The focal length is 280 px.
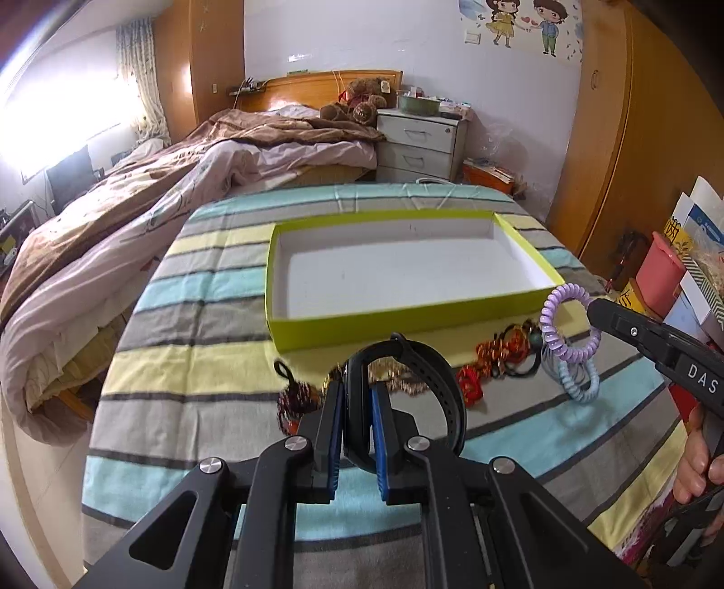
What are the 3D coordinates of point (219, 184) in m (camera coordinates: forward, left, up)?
(0.636, 0.387, 0.368)

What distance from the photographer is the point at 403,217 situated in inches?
12.11

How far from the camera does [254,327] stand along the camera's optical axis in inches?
8.65

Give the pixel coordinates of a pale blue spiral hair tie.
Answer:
[583,384]

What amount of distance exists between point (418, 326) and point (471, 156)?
158.7cm

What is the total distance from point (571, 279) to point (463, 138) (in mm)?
1279

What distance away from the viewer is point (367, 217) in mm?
300

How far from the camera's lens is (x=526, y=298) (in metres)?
0.22

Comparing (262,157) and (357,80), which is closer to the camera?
(262,157)

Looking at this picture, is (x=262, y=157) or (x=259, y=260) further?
(x=262, y=157)

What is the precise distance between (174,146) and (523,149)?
231.4cm

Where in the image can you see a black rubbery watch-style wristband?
[421,384]

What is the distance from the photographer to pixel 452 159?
1104 millimetres

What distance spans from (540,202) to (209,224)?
1.75 metres

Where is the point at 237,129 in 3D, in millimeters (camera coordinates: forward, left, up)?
(1389, 798, 1231)

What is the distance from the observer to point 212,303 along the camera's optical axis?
9.34 inches

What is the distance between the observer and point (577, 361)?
0.418 feet

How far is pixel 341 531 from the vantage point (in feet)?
0.39
